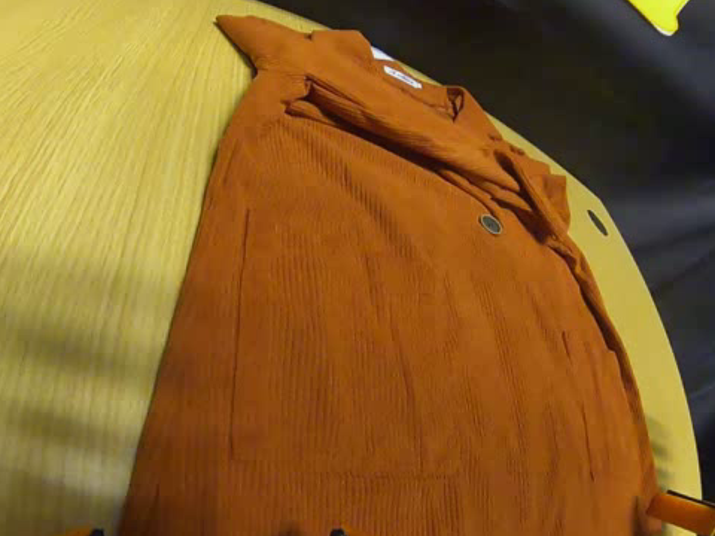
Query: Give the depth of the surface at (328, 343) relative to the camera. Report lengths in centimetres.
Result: Estimated at 20.0 centimetres.
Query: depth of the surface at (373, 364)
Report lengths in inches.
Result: 8.2 inches or so.
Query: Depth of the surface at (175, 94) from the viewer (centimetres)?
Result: Looks like 26.3 centimetres.
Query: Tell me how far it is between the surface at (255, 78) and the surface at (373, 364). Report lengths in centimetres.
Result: Roughly 26.1 centimetres in a straight line.
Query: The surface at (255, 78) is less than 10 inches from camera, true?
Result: no
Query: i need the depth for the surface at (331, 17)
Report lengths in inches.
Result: I'd estimate 20.7 inches.
